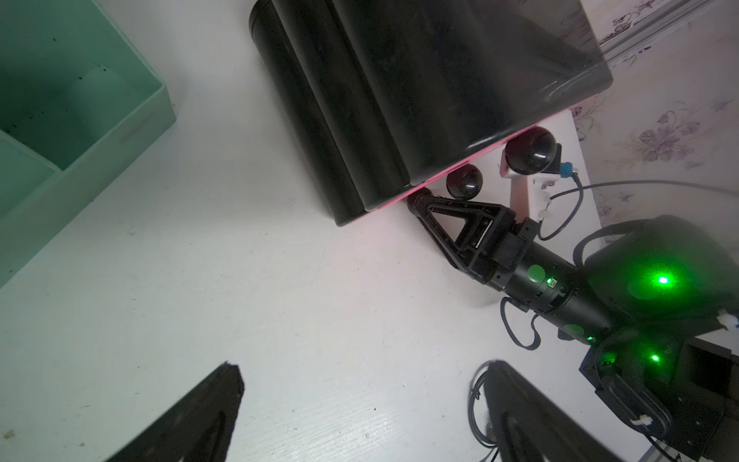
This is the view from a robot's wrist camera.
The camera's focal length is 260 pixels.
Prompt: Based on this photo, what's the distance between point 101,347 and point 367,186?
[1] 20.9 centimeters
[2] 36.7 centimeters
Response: 1

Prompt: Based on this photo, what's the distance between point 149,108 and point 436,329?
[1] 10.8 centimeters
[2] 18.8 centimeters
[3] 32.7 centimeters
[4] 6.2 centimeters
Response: 3

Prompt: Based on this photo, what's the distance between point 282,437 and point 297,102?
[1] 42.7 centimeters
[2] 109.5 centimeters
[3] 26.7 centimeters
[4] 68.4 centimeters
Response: 3

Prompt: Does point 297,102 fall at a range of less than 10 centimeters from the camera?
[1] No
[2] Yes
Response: 1

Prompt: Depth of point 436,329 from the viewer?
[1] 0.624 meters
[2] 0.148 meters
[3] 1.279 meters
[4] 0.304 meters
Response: 4

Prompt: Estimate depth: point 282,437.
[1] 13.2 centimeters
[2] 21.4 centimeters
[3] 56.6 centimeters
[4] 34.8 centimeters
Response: 2

